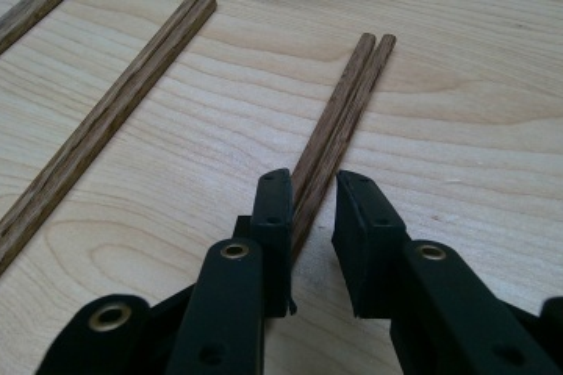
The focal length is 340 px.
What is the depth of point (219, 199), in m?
0.128
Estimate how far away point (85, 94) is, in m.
0.157
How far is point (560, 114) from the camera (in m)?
0.138
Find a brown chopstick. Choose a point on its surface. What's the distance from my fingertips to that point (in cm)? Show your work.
Where the fingertips would meet: at (312, 207), depth ~ 11.2 cm
Brown chopstick: at (333, 138), depth ~ 13.7 cm
Forward = object depth - fingertip depth = 13.7 - 11.2 = 2.5 cm
Right of the fingertips ~ 1.1 cm
Down from the fingertips ~ -2.6 cm
Distance = sqrt(forward**2 + right**2 + down**2) = sqrt(2.5**2 + 1.1**2 + (-2.6)**2) = 3.8 cm
